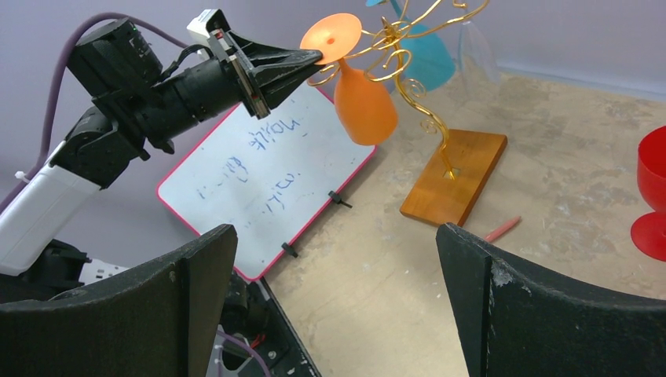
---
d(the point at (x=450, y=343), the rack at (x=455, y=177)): 0.289 metres
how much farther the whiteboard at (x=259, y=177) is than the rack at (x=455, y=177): 0.113 metres
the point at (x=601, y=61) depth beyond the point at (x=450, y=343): 0.101 metres
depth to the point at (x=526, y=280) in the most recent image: 0.083 metres
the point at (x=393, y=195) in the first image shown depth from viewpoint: 0.712 metres
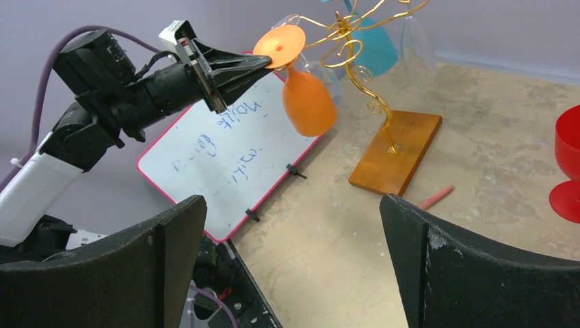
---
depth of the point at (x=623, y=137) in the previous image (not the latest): 0.535 metres
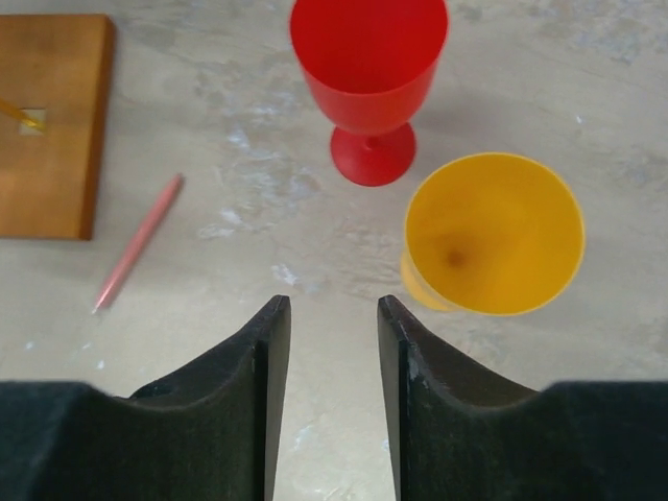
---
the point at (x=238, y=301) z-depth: 0.393 metres
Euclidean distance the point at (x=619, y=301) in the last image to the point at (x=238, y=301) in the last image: 0.316 metres
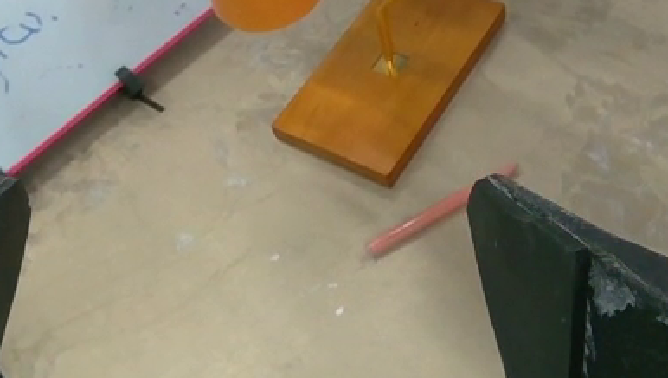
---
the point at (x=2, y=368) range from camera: 0.600 metres
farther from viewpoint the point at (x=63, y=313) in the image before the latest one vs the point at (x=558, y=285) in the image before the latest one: The point at (x=63, y=313) in the image before the latest one
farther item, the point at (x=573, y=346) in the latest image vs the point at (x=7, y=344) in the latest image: The point at (x=7, y=344) in the latest image
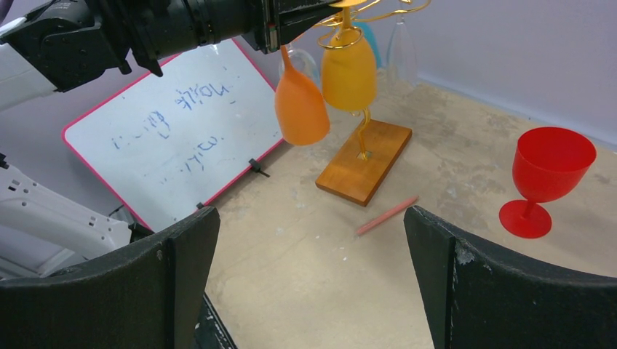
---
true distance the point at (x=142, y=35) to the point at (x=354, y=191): 0.442 metres
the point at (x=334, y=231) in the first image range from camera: 0.739 metres
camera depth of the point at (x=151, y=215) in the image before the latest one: 0.658 metres
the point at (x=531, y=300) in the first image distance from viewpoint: 0.077 metres
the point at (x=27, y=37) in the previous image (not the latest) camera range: 0.673 metres
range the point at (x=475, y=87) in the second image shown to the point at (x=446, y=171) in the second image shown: 0.226 metres
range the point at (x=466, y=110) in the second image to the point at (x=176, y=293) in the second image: 0.681 metres
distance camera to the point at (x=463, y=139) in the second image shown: 0.594 metres
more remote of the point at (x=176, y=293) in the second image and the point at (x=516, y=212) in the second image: The point at (x=516, y=212) in the second image
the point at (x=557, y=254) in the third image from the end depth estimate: 0.223 metres
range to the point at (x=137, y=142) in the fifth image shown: 0.660 metres
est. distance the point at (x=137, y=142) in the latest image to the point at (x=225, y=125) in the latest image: 0.185 metres
